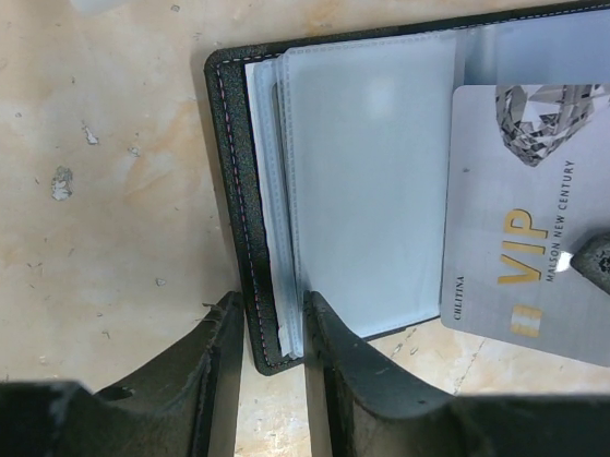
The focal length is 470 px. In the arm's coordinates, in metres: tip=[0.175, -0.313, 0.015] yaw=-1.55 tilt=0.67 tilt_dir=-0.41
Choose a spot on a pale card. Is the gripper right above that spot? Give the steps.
Pale card: pixel (563, 149)
Going straight down, the gripper lands at: (268, 300)
Gap right in the image ≈ 0.075 m
Gap up in the image ≈ 0.048 m
Image right, in the arm's axes = (cos(yaw), sin(yaw)) = (cos(-1.55), sin(-1.55)) = (0.021, -1.000)
Image up, in the arm's axes = (-sin(yaw), cos(yaw)) = (1.000, 0.021)
Move = gap right * image right + gap up * image up = 0.075 * (0.021, -1.000) + 0.048 * (1.000, 0.021) = (0.050, -0.074) m
New position = tip + move = (0.175, -0.313) + (0.050, -0.074) = (0.225, -0.387) m
Length of the move = sqrt(0.050^2 + (-0.074)^2) = 0.089 m
Lined up (within 0.02 m)? 0.089 >= 0.02, so no
